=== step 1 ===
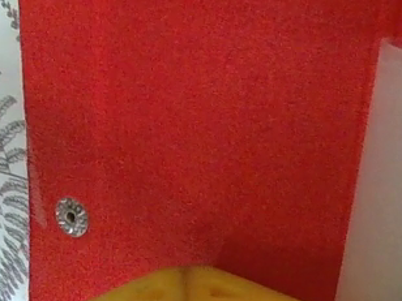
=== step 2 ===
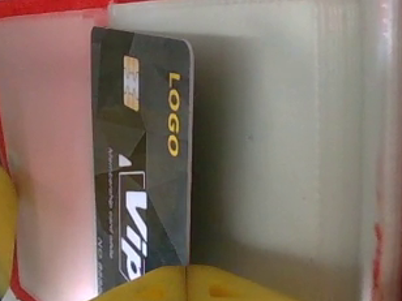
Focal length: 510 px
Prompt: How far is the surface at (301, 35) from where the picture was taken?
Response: about 3.3 inches

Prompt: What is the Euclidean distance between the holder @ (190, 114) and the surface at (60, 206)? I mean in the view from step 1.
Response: about 2.0 inches

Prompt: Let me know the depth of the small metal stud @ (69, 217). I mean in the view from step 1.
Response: about 4.9 inches

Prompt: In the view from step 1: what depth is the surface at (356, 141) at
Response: about 3.0 inches

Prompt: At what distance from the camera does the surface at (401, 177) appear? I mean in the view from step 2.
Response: about 3.2 inches

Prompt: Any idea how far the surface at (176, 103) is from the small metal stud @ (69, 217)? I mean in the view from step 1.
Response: about 1.9 inches

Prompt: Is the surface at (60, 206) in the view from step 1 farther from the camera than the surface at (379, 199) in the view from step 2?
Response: yep

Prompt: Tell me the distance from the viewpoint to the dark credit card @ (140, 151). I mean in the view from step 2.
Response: about 4.2 inches

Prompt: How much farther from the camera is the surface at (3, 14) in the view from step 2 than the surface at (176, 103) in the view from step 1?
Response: 3.0 inches

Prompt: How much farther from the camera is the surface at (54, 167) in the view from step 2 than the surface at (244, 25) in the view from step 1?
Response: 2.9 inches

